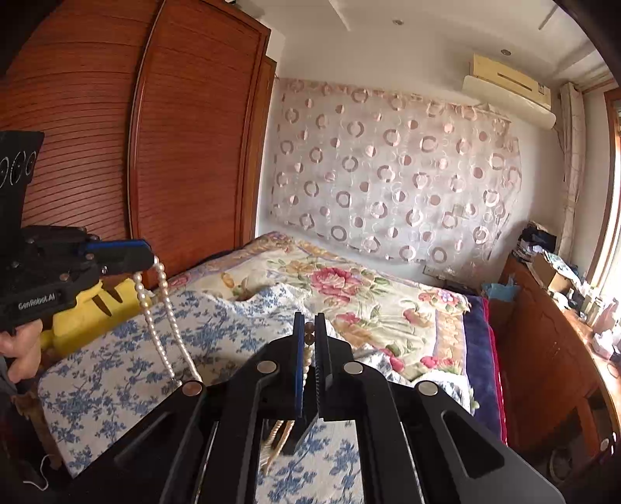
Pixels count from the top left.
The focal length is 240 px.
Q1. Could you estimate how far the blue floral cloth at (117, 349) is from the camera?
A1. 32.4 cm.

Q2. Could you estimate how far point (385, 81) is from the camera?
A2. 155.2 cm.

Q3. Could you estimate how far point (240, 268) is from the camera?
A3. 113.5 cm.

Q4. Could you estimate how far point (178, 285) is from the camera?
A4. 88.8 cm.

